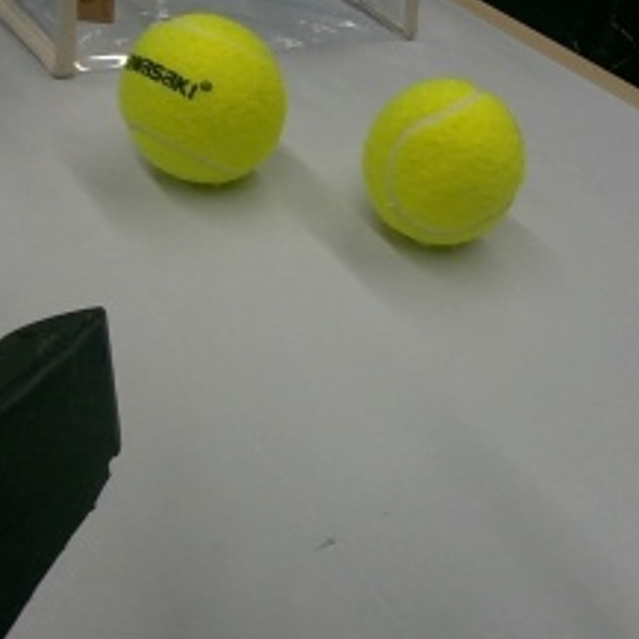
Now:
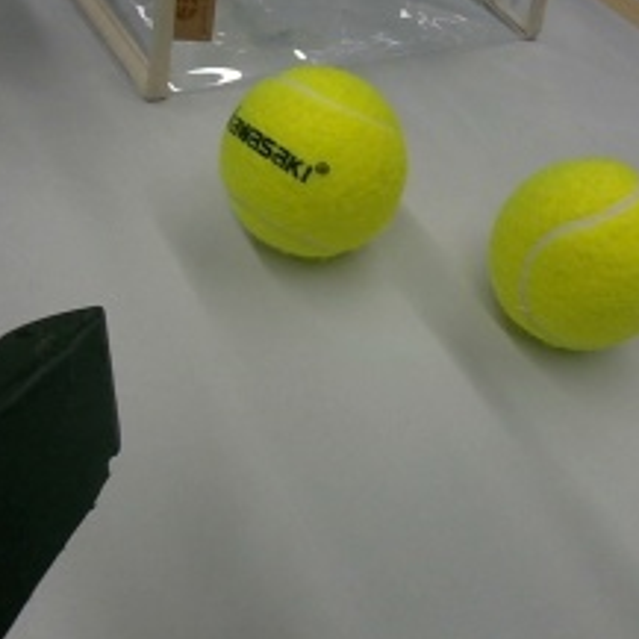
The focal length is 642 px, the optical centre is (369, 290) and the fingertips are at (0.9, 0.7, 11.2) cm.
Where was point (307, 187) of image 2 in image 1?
[194, 102]
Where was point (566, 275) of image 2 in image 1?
[420, 163]
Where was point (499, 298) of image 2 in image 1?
[374, 207]
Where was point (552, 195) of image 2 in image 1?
[405, 103]
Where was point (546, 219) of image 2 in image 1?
[401, 121]
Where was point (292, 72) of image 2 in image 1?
[180, 17]
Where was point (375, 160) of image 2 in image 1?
[253, 81]
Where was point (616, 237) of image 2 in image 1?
[457, 127]
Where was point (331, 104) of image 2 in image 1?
[212, 36]
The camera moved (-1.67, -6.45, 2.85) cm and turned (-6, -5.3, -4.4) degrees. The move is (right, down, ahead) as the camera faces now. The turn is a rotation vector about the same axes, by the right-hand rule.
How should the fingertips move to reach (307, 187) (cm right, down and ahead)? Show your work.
Match in image 1: (194, 102)
Lens distortion: small
Without the rotation = (194, 102) rotated by (6, 5.3, 4.4) degrees = (269, 20)
Parallax in y = 20 - 187 = -167 px
Pixels from centre = 20 - 290 = -270 px
Depth = (focal length * move down - pixels from centre * move ahead) / parallax = (642 * (-6.45) - (-270) * 2.85) / (-167) = (-4140.9 - (-769.5)) / (-167) = -3371.4 / (-167) = 20.2 cm
Right of the camera = (x - centre x) * depth / focal length = (307 - 369) * 20.2 / 642 = -2.0 cm
Down from the camera = (y - centre y) * depth / focal length = (187 - 290) * 20.2 / 642 = -3.2 cm
Offset = (right, down, depth) - fingertips = (-2.0, -3.2, 20.2) - (0.9, 0.7, 11.2) = (-2.9, -3.9, 9.0) cm
Between the fingers? no
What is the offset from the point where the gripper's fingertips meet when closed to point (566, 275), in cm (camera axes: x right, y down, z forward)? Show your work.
Match in image 1: (420, 163)
Lens distortion: small
Without the rotation = (420, 163) rotated by (6, 5.3, 4.4) degrees = (495, 96)
Parallax in y = 96 - 275 = -179 px
Pixels from centre = 96 - 290 = -194 px
Depth = (focal length * move down - pixels from centre * move ahead) / parallax = (642 * (-6.45) - (-194) * 2.85) / (-179) = (-4140.9 - (-552.9)) / (-179) = -3588 / (-179) = 20.0 cm
Right of the camera = (x - centre x) * depth / focal length = (566 - 369) * 20.0 / 642 = 6.1 cm
Down from the camera = (y - centre y) * depth / focal length = (275 - 290) * 20.0 / 642 = -0.5 cm
Offset = (right, down, depth) - fingertips = (6.1, -0.5, 20.0) - (0.9, 0.7, 11.2) = (5.2, -1.2, 8.8) cm
Between the fingers? no
